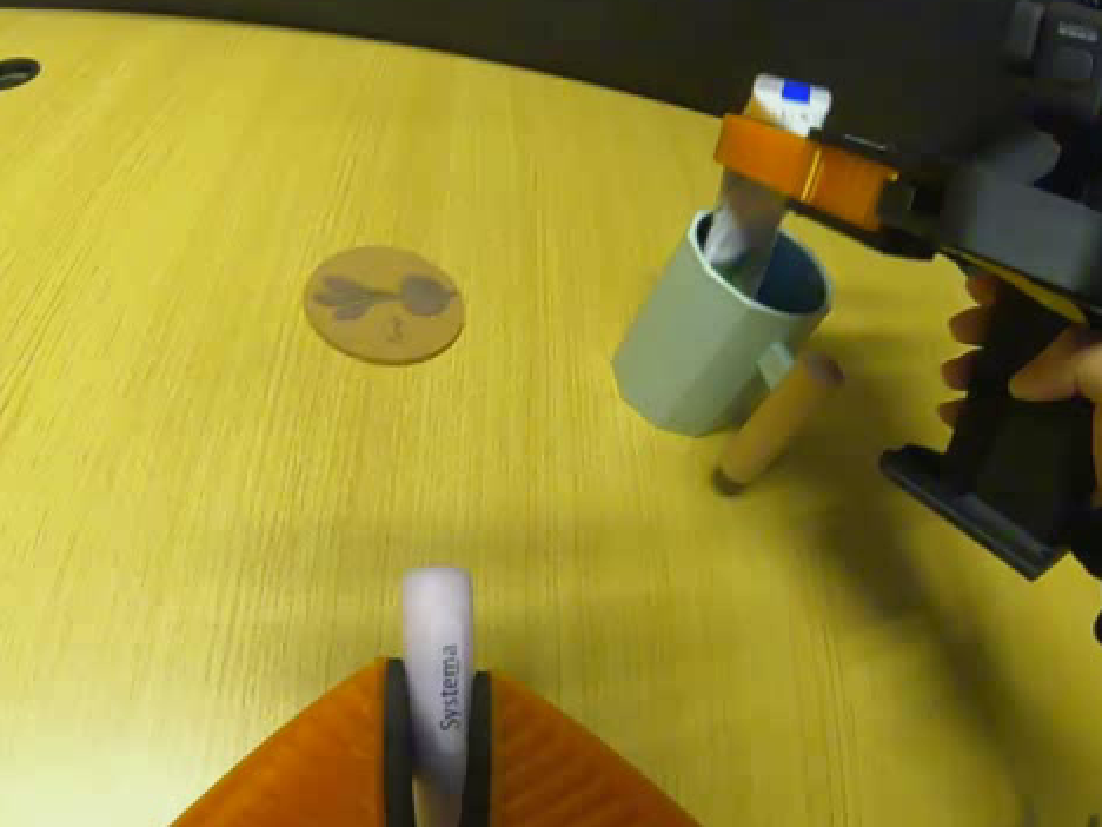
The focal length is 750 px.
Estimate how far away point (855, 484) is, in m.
0.385
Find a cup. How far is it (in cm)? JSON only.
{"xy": [705, 352], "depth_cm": 33.5}
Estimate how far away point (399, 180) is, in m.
0.477
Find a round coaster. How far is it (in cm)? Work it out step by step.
Location: (382, 298)
Edge pixels: (304, 305), (465, 305)
Size in pixels = 465 − 304 = 161 px
Real size ≈ 8.5 cm
Depth = focal length × real size / size in pixels = 750 × 8.5 / 161 = 39.6 cm
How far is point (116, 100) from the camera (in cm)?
47.8
